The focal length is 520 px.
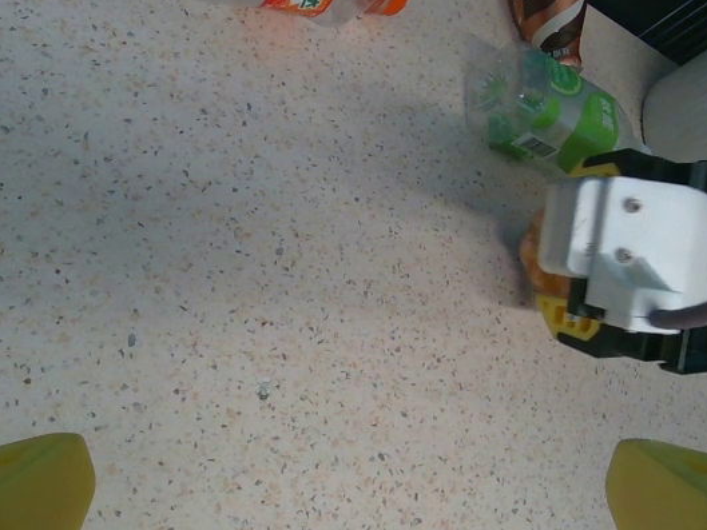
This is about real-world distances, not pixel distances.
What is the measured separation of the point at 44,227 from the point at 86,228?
16 millimetres

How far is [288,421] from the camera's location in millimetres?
245

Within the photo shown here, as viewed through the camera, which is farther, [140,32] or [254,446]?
[140,32]

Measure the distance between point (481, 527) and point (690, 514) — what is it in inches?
9.41

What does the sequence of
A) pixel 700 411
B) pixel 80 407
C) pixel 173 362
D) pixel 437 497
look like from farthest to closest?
pixel 700 411
pixel 437 497
pixel 173 362
pixel 80 407

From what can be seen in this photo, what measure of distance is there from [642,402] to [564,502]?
0.119m

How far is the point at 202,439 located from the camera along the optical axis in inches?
8.77

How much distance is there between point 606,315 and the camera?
219 millimetres

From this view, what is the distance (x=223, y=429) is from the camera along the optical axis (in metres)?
0.229

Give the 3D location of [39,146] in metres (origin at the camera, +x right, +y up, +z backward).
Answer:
(-0.137, 0.052, -0.223)

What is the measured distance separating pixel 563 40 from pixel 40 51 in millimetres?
365

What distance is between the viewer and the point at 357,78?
1.096 ft

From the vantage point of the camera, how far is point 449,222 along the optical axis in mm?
340

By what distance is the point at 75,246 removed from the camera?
0.219 m

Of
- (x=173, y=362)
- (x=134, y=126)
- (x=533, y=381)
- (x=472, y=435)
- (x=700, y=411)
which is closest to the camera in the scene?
(x=173, y=362)

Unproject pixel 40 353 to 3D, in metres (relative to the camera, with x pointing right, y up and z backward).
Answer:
(-0.124, -0.035, -0.201)

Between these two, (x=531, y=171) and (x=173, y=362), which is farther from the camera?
(x=531, y=171)

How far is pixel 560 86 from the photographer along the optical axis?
35.0cm

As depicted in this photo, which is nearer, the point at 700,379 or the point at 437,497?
the point at 437,497

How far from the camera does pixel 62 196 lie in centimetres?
22.2

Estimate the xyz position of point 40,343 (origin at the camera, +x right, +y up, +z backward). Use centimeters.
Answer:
(-12.4, -3.1, -20.2)

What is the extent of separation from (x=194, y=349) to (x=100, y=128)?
112mm

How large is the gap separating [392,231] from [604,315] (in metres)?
0.131
